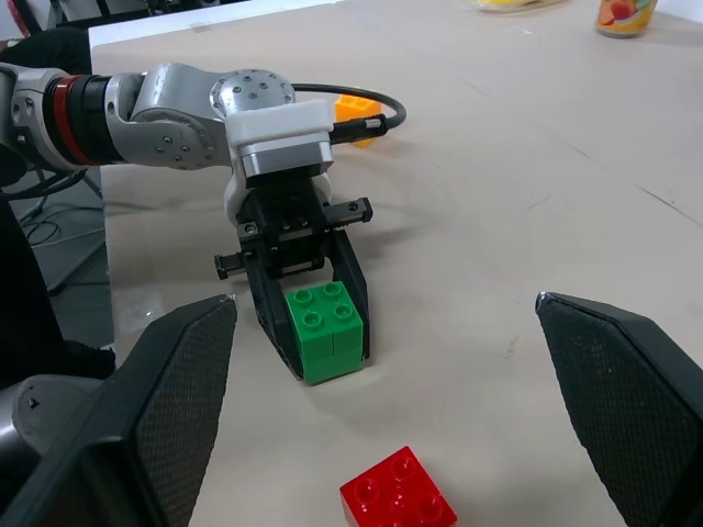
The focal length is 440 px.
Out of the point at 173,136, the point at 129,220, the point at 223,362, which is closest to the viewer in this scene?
the point at 223,362

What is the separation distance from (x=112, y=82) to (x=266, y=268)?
6.03 inches

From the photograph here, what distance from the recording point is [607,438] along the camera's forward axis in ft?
0.248

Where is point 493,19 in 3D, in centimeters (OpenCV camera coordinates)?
(21.9, -36.4, 64.3)

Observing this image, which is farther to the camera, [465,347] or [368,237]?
[368,237]

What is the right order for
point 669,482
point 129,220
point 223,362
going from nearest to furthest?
point 669,482 → point 223,362 → point 129,220

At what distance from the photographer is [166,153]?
275 mm

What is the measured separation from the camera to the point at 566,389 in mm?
90

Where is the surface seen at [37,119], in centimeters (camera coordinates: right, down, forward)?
(-19.0, -8.9, 26.4)

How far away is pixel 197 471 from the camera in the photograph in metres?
0.073

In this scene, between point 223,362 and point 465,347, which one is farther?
point 465,347

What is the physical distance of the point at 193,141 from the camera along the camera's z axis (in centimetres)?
26.9

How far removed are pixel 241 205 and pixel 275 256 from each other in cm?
3.5

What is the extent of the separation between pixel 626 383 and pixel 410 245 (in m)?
0.228

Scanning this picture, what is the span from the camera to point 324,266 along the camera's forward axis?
0.937ft

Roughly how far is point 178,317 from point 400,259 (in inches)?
8.65

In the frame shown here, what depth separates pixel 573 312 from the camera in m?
0.086

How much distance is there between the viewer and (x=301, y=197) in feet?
0.807

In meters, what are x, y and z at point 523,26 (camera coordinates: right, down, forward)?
(0.249, -0.334, 0.609)

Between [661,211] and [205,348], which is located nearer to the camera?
[205,348]

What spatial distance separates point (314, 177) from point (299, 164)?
1.81 inches

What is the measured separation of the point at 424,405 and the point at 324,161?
13.0cm

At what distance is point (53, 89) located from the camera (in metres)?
0.267
